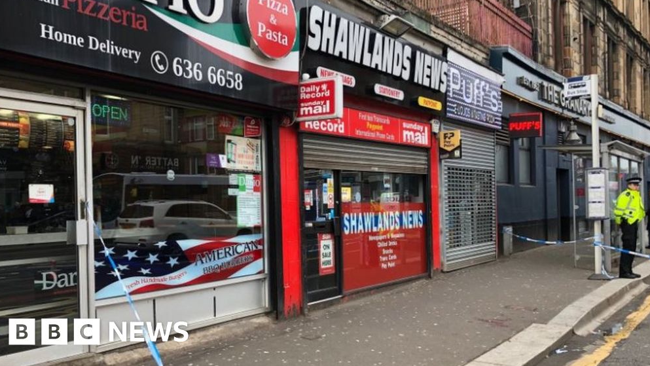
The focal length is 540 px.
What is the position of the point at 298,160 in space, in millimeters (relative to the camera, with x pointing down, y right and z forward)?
(-294, -354, 7183)

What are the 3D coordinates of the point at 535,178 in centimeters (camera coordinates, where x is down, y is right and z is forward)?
(-13, 604, 1556)

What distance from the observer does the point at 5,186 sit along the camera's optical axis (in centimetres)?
447

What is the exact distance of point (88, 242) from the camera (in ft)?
16.0

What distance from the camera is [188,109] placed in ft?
19.8

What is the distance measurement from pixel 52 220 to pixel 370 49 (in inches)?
208

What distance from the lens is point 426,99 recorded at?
981 cm

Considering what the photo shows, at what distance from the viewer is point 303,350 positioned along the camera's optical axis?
18.2 ft

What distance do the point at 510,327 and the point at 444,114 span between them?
16.6ft

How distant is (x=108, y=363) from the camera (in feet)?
16.2

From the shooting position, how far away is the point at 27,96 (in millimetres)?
4557

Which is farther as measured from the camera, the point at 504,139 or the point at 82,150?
the point at 504,139

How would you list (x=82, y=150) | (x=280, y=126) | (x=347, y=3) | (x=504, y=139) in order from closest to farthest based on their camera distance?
(x=82, y=150), (x=280, y=126), (x=347, y=3), (x=504, y=139)

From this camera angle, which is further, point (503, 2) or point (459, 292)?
point (503, 2)

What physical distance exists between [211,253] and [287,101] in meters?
2.05

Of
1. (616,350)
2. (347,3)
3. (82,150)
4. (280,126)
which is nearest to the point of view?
(82,150)

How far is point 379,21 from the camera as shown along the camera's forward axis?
879 cm

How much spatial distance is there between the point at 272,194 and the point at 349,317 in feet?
6.10

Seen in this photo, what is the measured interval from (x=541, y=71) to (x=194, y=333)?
13.2m

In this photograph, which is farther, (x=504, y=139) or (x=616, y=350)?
(x=504, y=139)

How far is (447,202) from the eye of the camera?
34.9 feet

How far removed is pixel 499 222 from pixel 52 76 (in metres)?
10.9

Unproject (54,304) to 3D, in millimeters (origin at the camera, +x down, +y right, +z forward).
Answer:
(1067, -2369, 4783)
